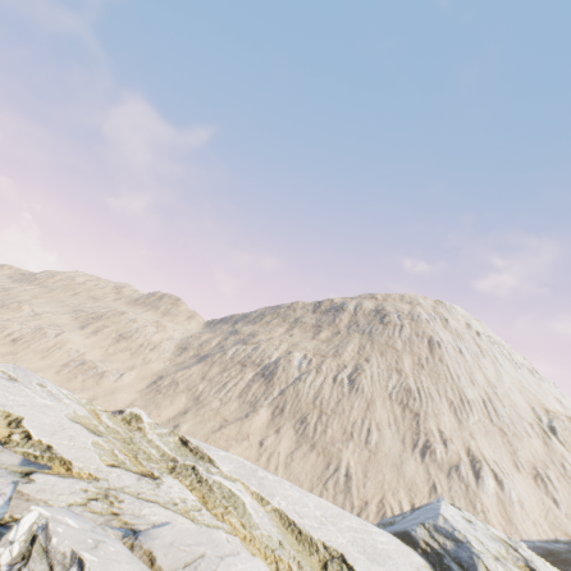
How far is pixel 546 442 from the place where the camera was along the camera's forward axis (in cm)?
5942

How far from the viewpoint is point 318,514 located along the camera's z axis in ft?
57.3

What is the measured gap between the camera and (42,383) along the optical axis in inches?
637

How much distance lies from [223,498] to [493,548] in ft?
49.6

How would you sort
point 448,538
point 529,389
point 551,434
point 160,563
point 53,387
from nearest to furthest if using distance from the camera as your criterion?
point 160,563 → point 53,387 → point 448,538 → point 551,434 → point 529,389

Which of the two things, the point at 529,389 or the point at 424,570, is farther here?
the point at 529,389

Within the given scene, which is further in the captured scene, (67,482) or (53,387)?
(53,387)

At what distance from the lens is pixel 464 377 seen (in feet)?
229

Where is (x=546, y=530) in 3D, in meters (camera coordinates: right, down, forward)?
(27.04, 25.83, 43.48)

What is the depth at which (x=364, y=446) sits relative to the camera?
169 feet

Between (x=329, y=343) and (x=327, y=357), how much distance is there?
6496 mm

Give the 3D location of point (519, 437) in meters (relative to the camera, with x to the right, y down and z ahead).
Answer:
(32.93, 21.89, 58.90)

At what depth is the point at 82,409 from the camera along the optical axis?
15990mm

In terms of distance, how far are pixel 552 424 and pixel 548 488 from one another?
1724 cm

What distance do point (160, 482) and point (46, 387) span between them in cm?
615

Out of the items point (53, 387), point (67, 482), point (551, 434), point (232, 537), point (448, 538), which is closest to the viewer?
point (67, 482)

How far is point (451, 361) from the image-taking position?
239 feet

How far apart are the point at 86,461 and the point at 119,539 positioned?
4.28m

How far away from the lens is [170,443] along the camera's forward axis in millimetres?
17270

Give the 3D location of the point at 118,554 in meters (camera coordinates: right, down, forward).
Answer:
(-3.30, 5.38, 8.02)

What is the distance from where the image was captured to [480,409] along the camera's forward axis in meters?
62.7

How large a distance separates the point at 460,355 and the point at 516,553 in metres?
58.2

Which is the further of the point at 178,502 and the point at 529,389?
the point at 529,389
